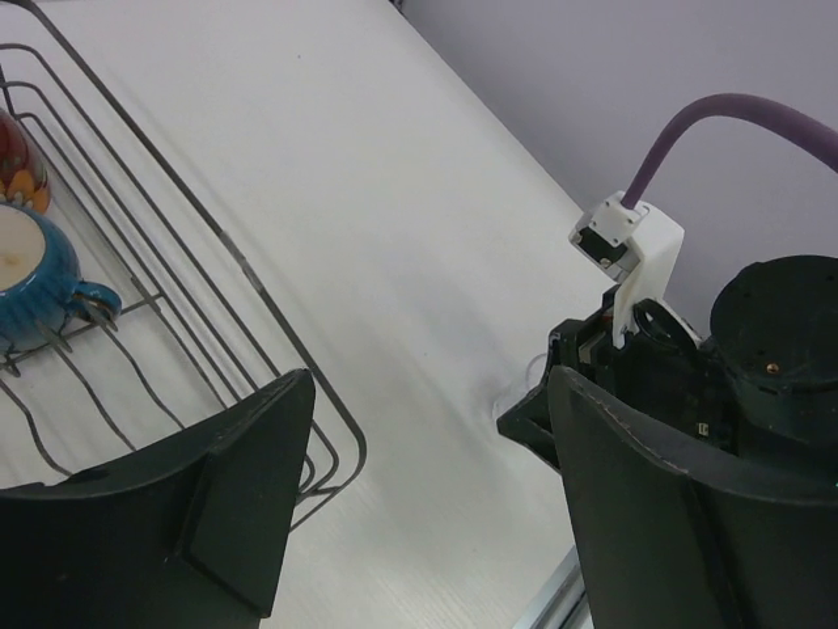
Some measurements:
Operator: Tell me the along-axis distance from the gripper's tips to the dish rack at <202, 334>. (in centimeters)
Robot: Still 16.0 cm.
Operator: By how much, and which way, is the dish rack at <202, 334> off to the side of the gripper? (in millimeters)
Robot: Probably 176 mm to the left.
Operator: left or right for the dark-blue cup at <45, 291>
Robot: The dark-blue cup at <45, 291>? left.
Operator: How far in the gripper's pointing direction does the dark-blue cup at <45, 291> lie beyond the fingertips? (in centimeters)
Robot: Approximately 11.6 cm.
